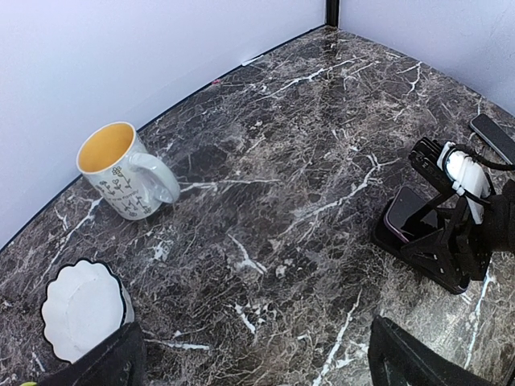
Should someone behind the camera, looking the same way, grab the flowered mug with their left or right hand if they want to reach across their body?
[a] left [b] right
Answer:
b
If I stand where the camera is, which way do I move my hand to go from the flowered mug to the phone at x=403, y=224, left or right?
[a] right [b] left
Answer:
a
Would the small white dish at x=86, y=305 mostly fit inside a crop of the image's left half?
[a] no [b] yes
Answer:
b
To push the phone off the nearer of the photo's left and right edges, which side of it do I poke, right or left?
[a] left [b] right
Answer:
a
